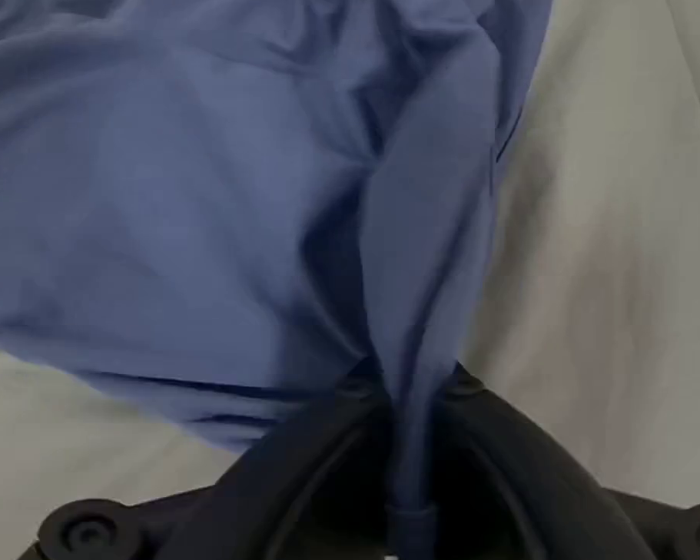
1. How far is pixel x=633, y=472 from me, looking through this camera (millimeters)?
107 millimeters.
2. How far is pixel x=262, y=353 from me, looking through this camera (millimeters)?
137 millimeters.
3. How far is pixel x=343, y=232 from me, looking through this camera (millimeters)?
137 millimeters.
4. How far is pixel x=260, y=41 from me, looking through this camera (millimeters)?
151 millimeters.
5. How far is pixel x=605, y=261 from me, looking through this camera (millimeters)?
123 millimeters.
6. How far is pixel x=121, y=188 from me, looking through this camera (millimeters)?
151 millimeters.
